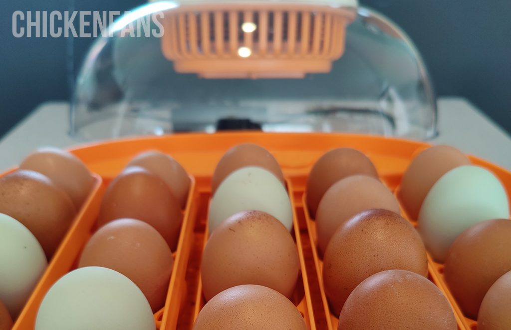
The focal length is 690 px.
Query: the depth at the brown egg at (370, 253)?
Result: 291 millimeters
